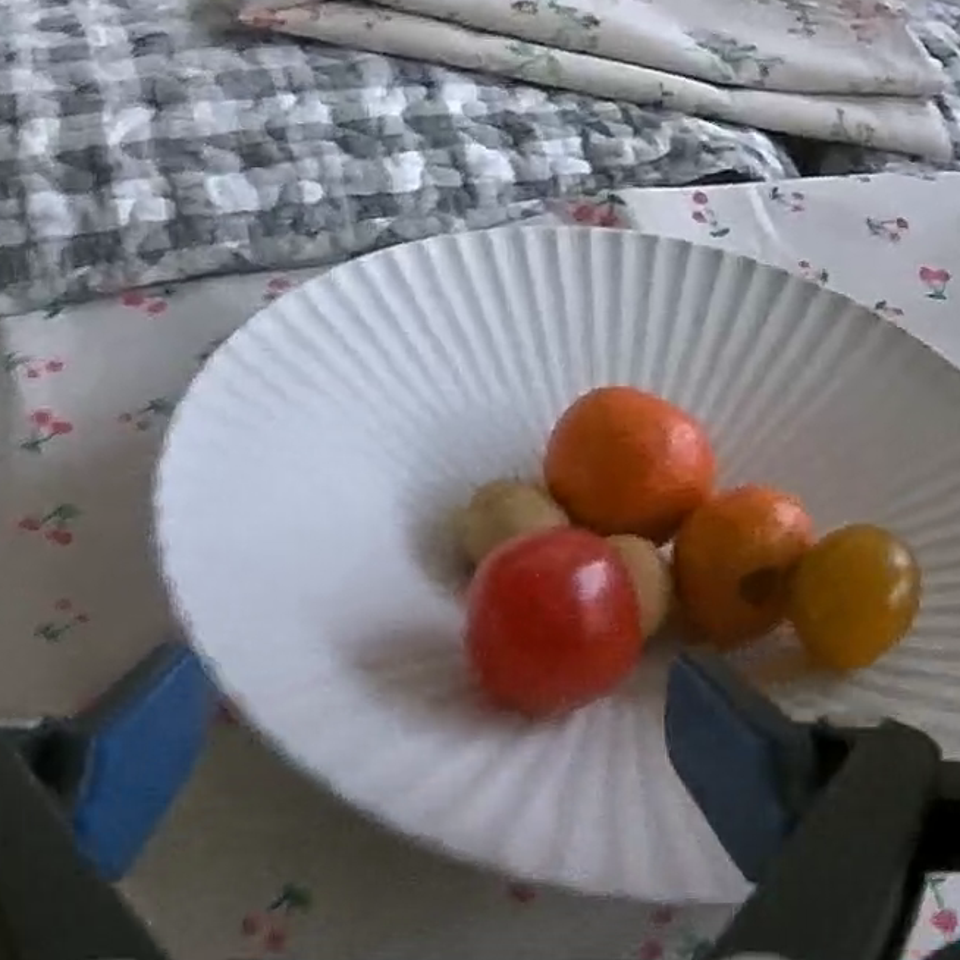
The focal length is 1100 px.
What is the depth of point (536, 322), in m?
0.307
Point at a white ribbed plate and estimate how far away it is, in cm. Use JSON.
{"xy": [323, 452], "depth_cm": 26.1}
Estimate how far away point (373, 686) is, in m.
0.207
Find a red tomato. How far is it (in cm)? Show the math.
Location: (552, 605)
Edge pixels: (526, 536), (575, 707)
Span in the image = sqrt((575 - 526)^2 + (707 - 536)^2) = 178 px
Real span: about 3.6 cm
Depth = focal length * real span / span in the image = 1100 * 3.6 / 178 = 22.2 cm
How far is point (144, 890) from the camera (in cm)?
19.4
